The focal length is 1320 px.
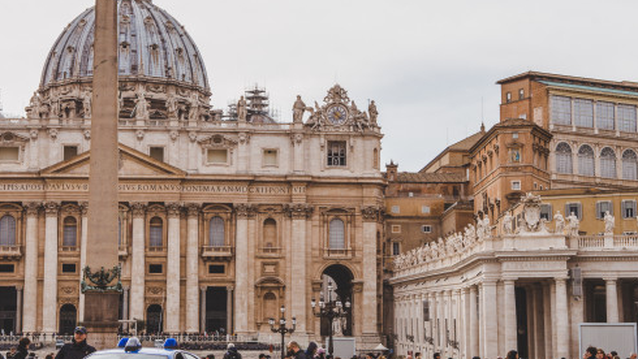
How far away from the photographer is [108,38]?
34.5 metres

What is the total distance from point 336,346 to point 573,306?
394 inches

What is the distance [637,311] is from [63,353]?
47127 millimetres

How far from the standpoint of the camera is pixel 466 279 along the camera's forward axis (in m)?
63.0

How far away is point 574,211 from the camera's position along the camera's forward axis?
70842 mm

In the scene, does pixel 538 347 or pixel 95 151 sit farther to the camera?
pixel 538 347

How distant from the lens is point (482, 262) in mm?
57668

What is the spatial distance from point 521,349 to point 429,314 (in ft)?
39.2

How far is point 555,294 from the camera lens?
55647mm

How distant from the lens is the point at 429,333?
7802 centimetres

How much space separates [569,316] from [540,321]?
528 centimetres

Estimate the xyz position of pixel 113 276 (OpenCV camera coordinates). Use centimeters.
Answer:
(-514, 243, 3297)

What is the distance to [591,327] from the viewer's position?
43.6 m

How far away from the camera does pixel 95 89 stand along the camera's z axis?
33.3 meters

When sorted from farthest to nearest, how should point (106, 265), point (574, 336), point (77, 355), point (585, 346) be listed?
1. point (574, 336)
2. point (585, 346)
3. point (106, 265)
4. point (77, 355)

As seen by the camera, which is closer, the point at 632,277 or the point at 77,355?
the point at 77,355

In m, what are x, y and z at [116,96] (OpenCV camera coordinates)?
(-5.21, -2.13, 33.87)

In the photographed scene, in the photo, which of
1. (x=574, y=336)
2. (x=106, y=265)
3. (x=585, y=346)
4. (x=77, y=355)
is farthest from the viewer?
(x=574, y=336)

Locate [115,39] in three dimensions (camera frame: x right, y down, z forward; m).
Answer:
(-5.31, -3.65, 34.26)

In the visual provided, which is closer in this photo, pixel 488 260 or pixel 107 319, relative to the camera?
pixel 107 319

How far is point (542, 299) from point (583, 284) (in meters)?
2.38

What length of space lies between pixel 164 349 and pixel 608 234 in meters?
37.9

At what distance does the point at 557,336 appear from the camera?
2156 inches
